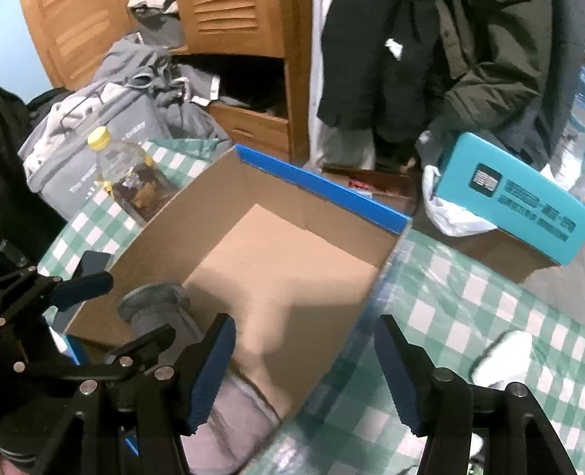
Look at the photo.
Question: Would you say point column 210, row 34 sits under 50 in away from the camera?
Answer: Yep

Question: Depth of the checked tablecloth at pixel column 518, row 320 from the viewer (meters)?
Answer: Its depth is about 0.267 m.

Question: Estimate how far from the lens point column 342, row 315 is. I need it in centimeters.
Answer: Point column 342, row 315 sits about 30.0 cm away.

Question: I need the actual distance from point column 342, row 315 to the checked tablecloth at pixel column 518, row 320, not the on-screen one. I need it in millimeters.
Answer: Somewhere around 251 mm.

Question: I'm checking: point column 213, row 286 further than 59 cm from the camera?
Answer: Nope

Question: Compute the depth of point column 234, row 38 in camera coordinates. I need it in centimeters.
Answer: It's 59.6 cm away.

